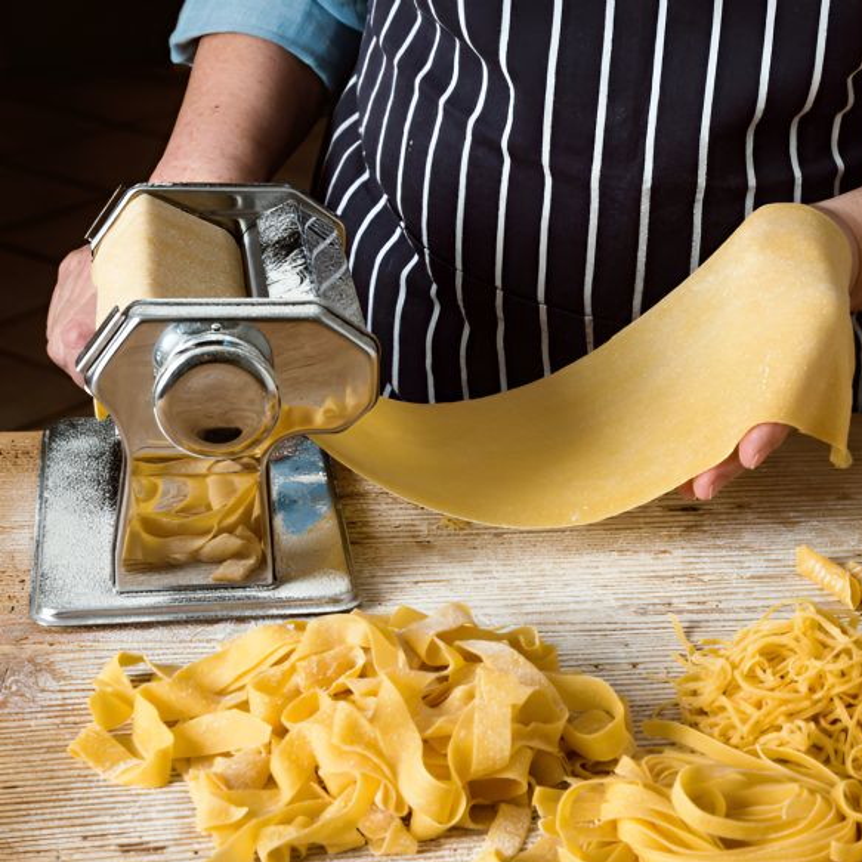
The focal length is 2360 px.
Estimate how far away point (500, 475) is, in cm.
113.3
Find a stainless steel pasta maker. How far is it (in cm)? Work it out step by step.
Pixel: (210, 433)
Edge pixels: (133, 620), (305, 197)
Apparent size = √((305 − 133)² + (620 − 197)²) = 457 px
Actual size ≈ 20.0 cm
Distance from the camera = focal length × actual size / apparent size = 2360 × 20.0 / 457 = 103.3 cm
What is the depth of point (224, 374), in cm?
97.5
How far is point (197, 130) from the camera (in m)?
1.265
